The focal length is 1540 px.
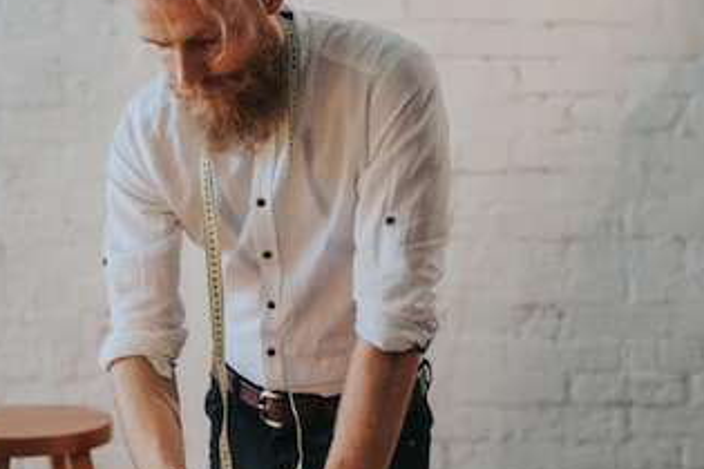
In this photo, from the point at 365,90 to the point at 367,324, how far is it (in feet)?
1.38

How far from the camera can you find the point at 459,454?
4272 mm

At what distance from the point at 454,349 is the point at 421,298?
5.55 feet

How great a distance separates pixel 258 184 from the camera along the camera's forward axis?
276cm

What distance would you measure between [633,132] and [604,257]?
0.35 m

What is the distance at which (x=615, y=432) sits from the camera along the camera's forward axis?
4.25 meters

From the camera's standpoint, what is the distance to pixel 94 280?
4.30 m

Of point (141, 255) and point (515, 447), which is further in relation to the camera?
point (515, 447)

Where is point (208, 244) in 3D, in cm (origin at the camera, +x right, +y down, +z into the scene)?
(-26, 2, 280)

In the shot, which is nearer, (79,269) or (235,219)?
(235,219)

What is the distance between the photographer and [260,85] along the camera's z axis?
263cm

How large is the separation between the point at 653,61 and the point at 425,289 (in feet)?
6.02

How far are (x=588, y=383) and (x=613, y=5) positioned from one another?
3.37 feet

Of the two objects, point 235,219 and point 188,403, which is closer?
point 235,219

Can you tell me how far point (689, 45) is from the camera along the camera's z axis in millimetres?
4189

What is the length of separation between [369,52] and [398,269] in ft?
1.32

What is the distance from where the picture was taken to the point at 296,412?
2.82m

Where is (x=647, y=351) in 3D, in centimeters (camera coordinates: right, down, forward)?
(81, 32, 423)

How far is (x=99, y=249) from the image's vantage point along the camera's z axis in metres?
4.29

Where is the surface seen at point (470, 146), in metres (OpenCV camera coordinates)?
(0.32, -0.24, 4.20)

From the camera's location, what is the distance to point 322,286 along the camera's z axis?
2789mm
